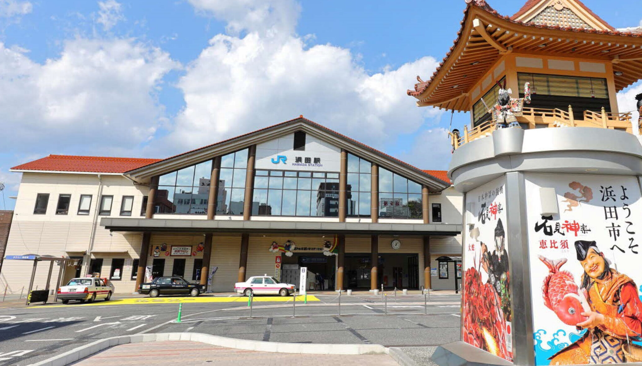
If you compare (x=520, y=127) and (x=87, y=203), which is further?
(x=87, y=203)

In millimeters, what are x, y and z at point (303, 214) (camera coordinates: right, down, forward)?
(-1437, 2713, 31795)

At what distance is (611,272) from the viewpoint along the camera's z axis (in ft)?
22.3

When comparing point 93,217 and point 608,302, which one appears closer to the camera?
point 608,302

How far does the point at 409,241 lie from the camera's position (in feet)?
109

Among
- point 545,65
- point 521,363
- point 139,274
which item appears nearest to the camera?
point 521,363

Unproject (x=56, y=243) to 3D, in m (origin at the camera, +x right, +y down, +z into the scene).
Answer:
(-21.98, 5.00, 31.77)

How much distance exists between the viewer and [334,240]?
32038mm

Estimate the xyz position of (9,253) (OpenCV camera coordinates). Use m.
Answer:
(-25.42, 5.72, 31.40)

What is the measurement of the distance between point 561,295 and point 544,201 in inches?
69.0

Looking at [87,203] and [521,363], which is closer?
[521,363]

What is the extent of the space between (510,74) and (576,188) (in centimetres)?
321

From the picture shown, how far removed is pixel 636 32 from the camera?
338 inches

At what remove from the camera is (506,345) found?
280 inches

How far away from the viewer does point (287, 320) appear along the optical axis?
16127mm

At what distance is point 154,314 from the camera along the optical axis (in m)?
18.9

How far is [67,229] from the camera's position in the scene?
32.1 m

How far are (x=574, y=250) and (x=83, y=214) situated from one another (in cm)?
3583

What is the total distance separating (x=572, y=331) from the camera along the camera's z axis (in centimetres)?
665

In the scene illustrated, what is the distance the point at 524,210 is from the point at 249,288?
23348mm

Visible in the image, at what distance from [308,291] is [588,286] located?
26522 millimetres

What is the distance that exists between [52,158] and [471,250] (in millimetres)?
39553

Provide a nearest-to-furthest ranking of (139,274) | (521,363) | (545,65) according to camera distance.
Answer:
(521,363) → (545,65) → (139,274)
